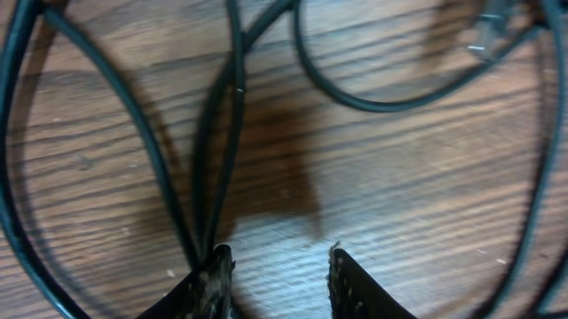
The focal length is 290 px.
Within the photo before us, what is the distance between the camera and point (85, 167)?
0.10 m

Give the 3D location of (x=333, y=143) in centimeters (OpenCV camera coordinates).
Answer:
(1.6, -0.5, 9.8)

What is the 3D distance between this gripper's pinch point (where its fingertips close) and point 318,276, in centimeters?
2.4

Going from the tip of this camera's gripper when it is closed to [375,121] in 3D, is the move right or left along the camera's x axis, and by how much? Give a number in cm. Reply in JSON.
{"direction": "right", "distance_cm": 3.2}

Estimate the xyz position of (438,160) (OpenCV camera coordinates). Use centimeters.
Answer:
(5.4, 0.0, 10.2)

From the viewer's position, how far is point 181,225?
10.3cm

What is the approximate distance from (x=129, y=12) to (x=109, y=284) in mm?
96

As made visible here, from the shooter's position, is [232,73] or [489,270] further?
[489,270]

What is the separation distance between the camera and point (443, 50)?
9.2 cm

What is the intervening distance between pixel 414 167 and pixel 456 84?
0.100ft

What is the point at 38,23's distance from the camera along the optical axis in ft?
0.28

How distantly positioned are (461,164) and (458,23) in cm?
4.7

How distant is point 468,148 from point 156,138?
0.352ft

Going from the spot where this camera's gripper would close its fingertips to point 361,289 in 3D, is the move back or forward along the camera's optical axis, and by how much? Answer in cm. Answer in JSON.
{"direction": "back", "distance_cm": 2.9}

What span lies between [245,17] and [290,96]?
0.090ft

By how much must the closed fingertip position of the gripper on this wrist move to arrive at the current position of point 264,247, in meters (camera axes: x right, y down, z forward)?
(-0.007, -0.001, 0.012)

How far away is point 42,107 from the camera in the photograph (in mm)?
91

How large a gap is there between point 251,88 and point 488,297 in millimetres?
126

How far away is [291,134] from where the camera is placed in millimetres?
97

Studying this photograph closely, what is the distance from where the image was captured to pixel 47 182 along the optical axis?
0.319ft

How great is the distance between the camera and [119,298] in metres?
0.11

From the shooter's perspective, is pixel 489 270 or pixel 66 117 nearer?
pixel 66 117

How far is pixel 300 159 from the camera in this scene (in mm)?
99

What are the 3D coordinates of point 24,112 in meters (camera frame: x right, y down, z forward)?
(-0.083, -0.015, 0.091)
